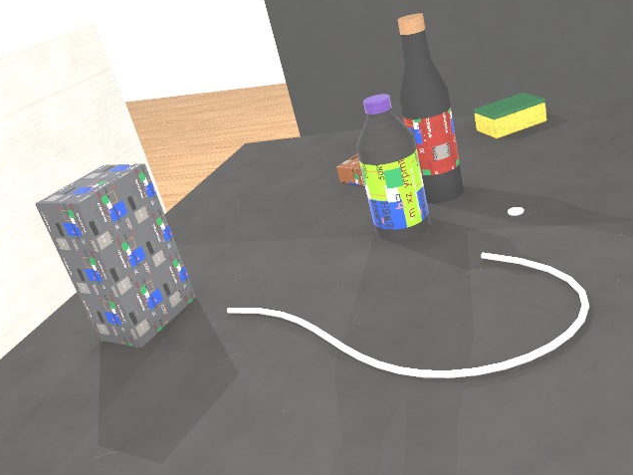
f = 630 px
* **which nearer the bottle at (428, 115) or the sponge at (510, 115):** the bottle
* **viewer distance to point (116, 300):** 25.9 in
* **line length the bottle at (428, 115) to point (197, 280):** 13.7 in
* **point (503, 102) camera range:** 39.1 in
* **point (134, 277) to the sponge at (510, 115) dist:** 23.8 in
